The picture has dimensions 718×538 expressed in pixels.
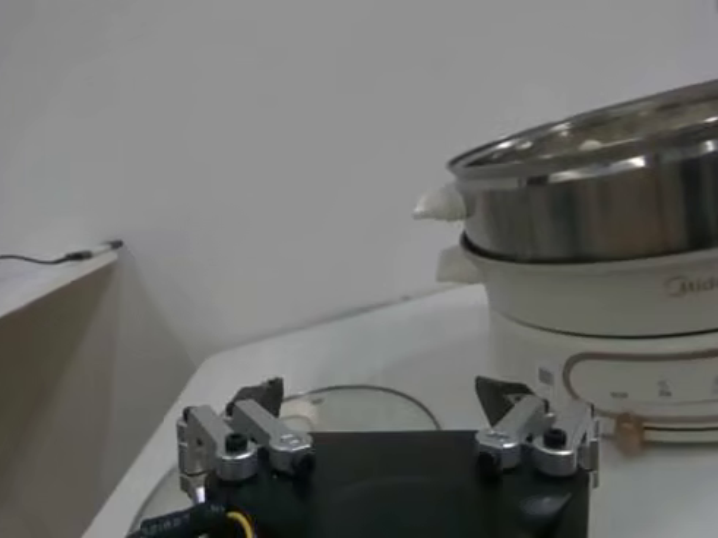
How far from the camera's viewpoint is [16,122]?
2.367 feet

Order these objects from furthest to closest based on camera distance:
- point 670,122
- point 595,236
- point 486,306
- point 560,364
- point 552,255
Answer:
point 486,306, point 670,122, point 560,364, point 552,255, point 595,236

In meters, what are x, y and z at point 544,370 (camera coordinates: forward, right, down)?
(0.369, 0.143, 0.078)

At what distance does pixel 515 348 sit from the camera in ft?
1.293

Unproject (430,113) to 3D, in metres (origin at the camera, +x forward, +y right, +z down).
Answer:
(0.699, 0.104, -0.226)

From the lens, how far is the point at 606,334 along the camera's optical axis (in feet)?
1.059

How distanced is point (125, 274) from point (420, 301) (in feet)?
1.574

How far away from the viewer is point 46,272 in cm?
66.0

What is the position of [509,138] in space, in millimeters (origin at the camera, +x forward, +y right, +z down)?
(507, 158, -137)

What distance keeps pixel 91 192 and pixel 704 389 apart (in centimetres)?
80.1

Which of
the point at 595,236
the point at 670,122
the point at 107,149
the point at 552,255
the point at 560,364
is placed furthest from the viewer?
the point at 107,149

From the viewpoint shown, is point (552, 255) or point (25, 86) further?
point (25, 86)

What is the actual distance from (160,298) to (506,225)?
24.43 inches

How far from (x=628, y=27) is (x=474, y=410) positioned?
578mm

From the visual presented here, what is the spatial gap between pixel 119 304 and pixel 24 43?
16.15 inches

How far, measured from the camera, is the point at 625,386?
325 millimetres

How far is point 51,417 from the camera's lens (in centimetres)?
85.2

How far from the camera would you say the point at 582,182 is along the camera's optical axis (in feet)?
0.966

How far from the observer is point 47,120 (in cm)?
71.9

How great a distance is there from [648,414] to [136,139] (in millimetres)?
726

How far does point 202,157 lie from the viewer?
2.379ft

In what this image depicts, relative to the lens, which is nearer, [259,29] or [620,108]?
[620,108]

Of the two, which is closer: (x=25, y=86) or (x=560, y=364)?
(x=560, y=364)
